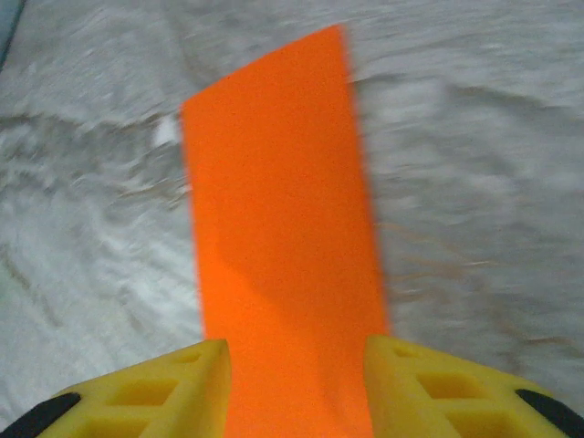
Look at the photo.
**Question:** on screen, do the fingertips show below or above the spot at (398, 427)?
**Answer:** In the frame, the fingertips are above the spot at (398, 427).

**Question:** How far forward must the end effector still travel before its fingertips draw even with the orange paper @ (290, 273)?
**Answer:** Close to 0.062 meters.

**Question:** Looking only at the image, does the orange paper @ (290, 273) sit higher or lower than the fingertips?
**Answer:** The orange paper @ (290, 273) is higher in the image.

